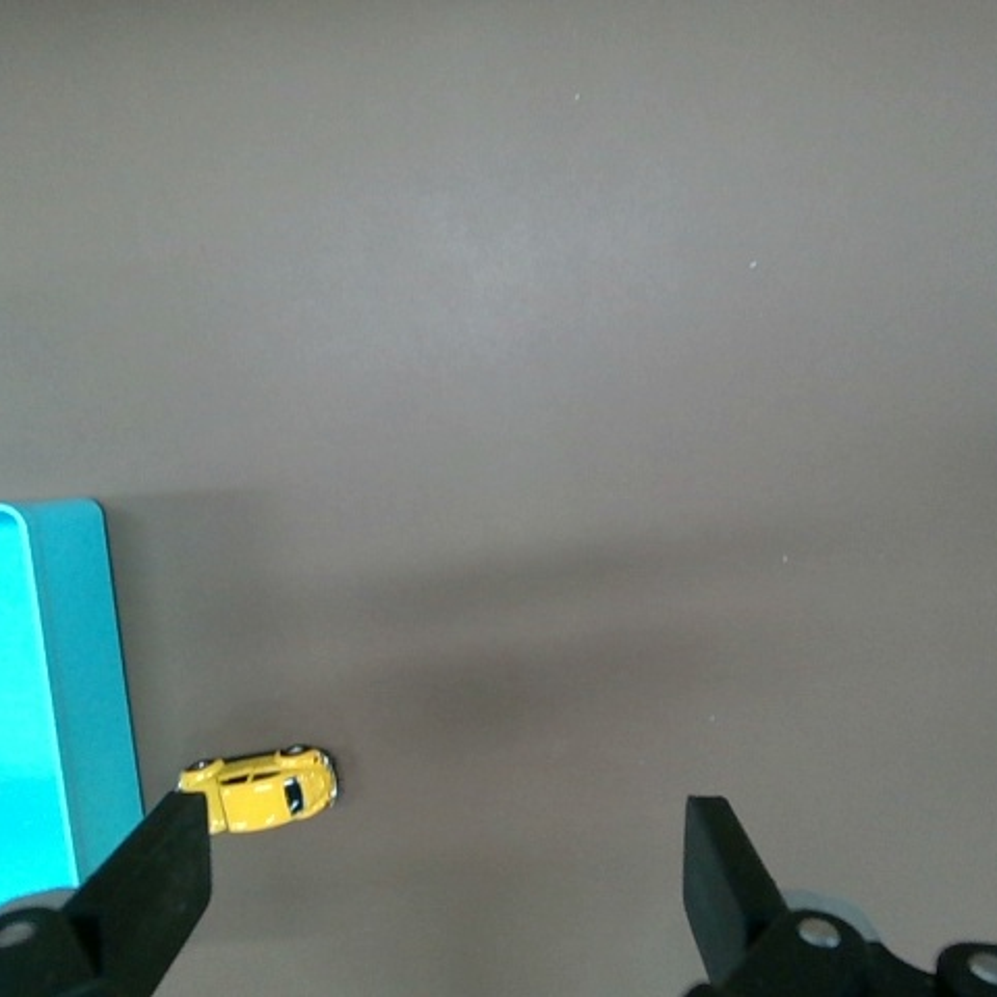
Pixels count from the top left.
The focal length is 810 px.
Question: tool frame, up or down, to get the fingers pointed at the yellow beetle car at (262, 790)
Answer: Down.

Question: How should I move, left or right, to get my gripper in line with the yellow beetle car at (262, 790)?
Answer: Left.

